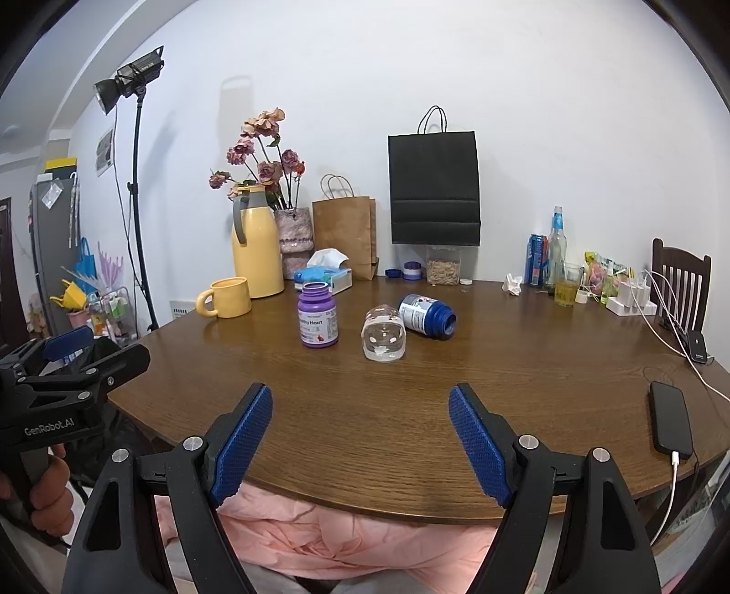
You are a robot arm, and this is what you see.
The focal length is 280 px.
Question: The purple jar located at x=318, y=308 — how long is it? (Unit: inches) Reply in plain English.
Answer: The true length of the purple jar located at x=318, y=308, not its pixel size, is 4.1 in.

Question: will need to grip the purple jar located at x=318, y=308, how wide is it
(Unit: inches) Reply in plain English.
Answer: The physical width of the purple jar located at x=318, y=308 comes out to 2.3 in.

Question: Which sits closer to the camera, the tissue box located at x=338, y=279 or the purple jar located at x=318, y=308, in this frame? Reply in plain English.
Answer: Looking at the tissue box located at x=338, y=279 and the purple jar located at x=318, y=308, what sits nearer the lens is the purple jar.

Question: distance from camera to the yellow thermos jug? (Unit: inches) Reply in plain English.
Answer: The yellow thermos jug lies at roughly 26.7 in from the camera.

